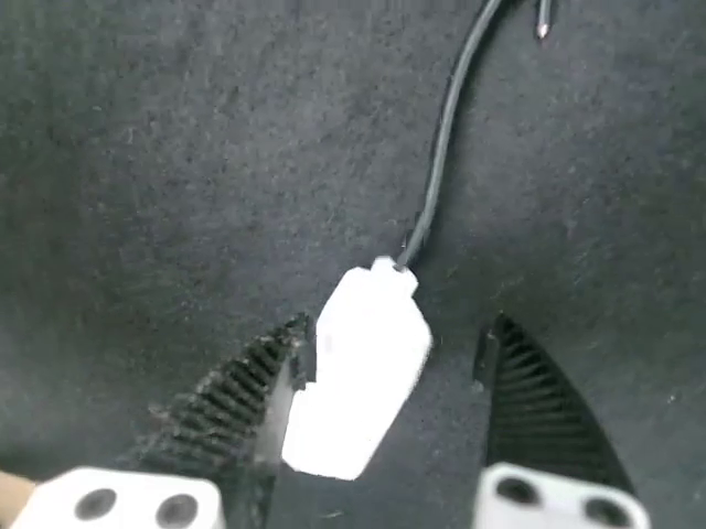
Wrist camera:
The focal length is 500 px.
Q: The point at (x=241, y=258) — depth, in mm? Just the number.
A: 143
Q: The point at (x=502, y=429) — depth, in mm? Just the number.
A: 90
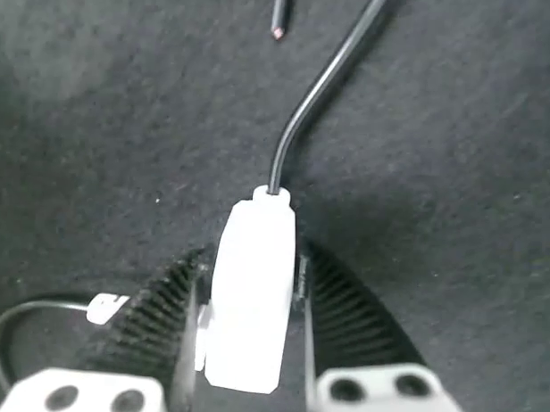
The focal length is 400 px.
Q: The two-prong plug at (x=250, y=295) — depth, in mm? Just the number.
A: 104
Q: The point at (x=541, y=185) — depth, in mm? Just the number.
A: 118
